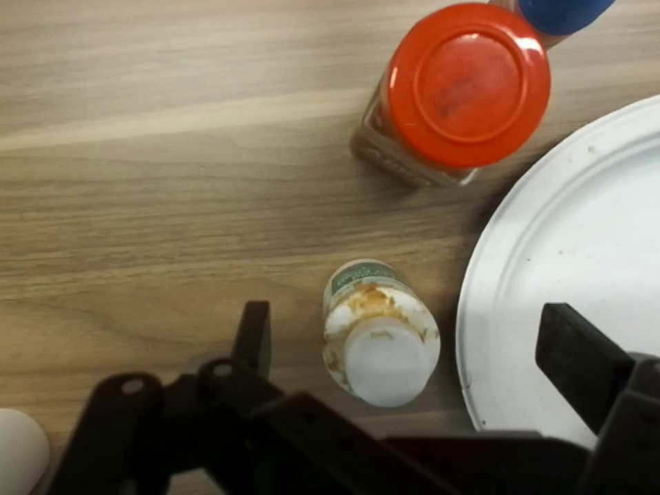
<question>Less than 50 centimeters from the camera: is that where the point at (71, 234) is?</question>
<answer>yep</answer>
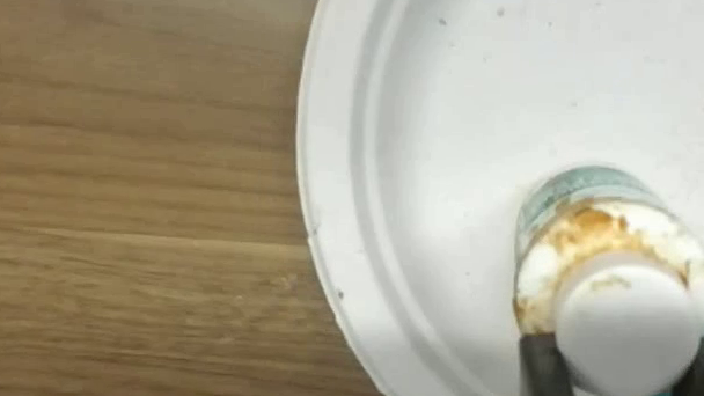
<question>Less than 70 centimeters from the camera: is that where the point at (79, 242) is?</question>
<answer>yep</answer>
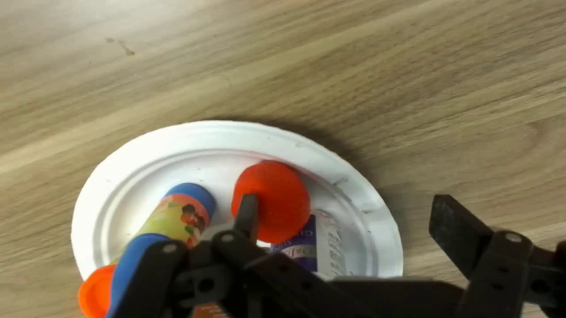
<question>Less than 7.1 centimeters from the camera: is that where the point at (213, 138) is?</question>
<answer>nope</answer>
